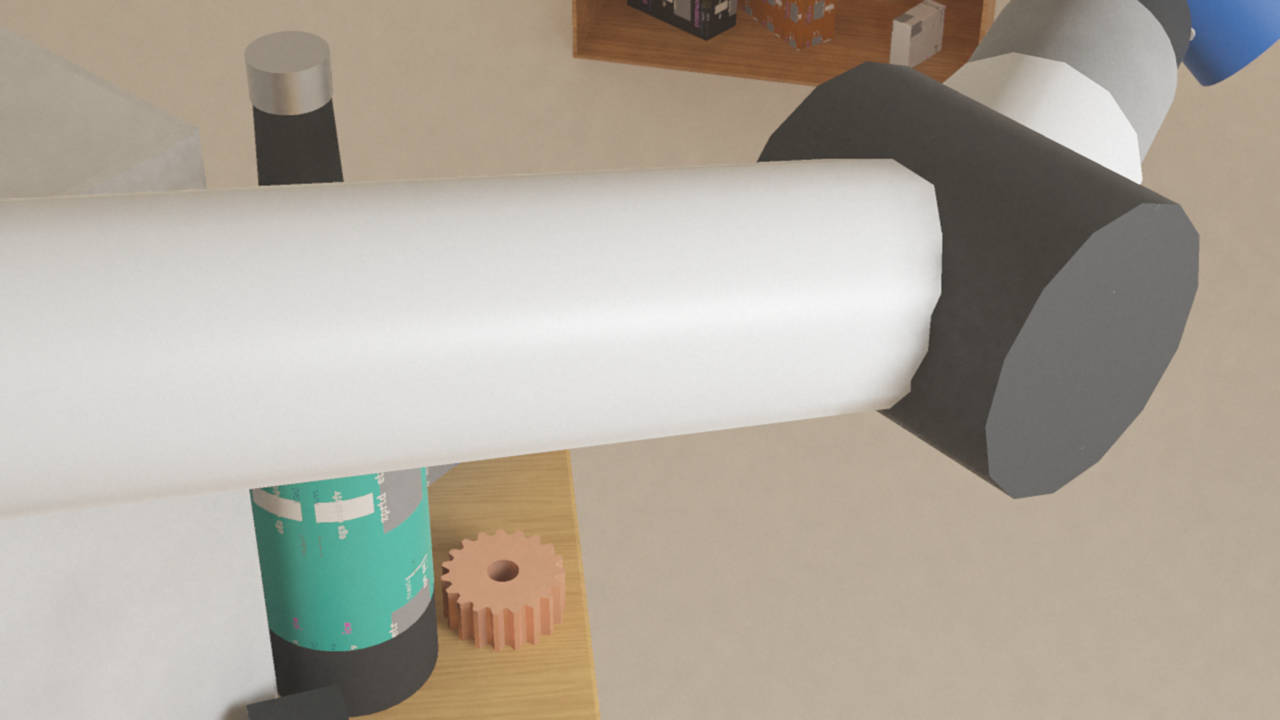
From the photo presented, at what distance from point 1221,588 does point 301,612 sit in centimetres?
146.1

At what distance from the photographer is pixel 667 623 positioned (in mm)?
2115

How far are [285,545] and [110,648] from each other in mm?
88

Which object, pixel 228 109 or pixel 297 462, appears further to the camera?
pixel 228 109

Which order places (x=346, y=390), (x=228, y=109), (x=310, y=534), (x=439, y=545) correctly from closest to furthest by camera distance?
1. (x=346, y=390)
2. (x=310, y=534)
3. (x=439, y=545)
4. (x=228, y=109)

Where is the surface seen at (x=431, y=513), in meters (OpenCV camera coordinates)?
(-0.098, 0.072, 1.027)

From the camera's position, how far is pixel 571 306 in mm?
526

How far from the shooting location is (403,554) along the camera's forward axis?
0.89 m

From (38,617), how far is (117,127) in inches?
6.97

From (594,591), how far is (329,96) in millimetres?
1412

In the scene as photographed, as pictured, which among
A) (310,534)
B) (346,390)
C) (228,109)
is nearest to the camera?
(346,390)

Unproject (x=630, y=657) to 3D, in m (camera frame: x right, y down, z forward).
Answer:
(-0.009, 0.284, 2.078)

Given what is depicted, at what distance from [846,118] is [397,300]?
0.17m

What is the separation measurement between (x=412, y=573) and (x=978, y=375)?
1.236 ft

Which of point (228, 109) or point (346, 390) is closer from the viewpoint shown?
point (346, 390)

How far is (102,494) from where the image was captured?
0.48 meters

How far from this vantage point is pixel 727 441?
2.33m

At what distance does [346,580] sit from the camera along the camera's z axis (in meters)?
0.88

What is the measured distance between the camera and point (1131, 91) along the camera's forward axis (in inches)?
26.67

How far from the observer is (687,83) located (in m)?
2.92

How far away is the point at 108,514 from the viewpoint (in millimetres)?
778

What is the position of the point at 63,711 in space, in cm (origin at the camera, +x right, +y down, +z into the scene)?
(-21.3, 13.0, 80.2)
